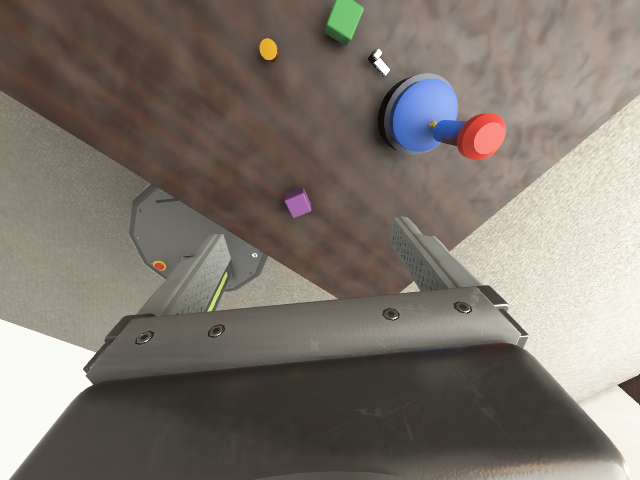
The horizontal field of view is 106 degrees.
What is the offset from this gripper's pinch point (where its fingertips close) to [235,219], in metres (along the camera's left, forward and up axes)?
(0.117, 0.192, 0.029)

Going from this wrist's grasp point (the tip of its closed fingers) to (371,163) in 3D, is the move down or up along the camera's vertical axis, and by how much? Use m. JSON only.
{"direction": "up", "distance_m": 0.103}

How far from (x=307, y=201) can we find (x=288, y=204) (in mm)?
25

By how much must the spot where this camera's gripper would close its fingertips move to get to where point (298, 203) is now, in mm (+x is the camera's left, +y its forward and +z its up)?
(21, 157, 47)

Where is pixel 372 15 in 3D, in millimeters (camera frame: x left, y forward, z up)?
(-55, 256, 237)

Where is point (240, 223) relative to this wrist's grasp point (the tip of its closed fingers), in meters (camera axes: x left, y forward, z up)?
(0.111, 0.195, 0.023)

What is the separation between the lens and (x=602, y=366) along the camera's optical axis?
6.372 ft

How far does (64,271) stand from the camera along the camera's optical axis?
123.4 centimetres

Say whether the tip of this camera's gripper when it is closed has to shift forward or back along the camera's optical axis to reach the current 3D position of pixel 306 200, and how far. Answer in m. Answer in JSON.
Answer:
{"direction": "forward", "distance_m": 0.156}

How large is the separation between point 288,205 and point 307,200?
2.6 cm

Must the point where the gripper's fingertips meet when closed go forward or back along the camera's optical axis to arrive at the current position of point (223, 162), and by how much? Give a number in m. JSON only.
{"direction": "forward", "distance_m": 0.153}

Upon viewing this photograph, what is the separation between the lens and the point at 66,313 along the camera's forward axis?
136.3 cm

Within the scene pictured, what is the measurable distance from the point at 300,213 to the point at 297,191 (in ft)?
0.100

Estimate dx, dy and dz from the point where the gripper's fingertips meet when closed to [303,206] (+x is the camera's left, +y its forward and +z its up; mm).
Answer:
(15, 159, 44)

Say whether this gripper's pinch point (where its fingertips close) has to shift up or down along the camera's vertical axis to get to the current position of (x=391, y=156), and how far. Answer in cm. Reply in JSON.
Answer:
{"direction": "up", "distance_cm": 11.1}

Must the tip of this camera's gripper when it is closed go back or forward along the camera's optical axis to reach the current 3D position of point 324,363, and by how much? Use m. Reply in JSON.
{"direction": "back", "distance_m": 0.106}

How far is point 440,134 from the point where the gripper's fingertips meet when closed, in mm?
188

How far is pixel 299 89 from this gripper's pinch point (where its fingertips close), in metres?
0.213

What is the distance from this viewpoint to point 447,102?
26.0cm

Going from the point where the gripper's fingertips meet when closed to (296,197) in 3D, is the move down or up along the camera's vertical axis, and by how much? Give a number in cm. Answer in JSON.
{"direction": "up", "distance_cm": 5.5}
